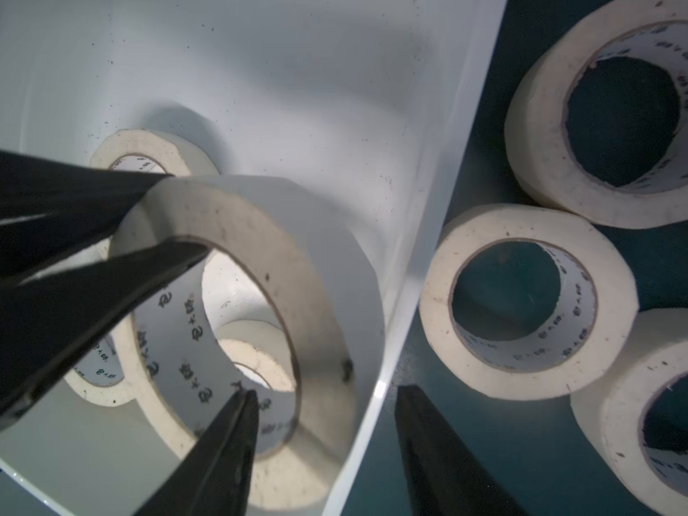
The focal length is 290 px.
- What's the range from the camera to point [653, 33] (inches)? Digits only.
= 6.5
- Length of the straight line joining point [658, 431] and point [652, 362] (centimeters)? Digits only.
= 7.8
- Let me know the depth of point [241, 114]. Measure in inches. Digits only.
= 8.8
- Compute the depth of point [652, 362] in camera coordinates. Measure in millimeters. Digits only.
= 184
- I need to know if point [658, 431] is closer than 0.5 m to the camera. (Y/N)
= Y
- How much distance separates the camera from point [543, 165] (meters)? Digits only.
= 0.174
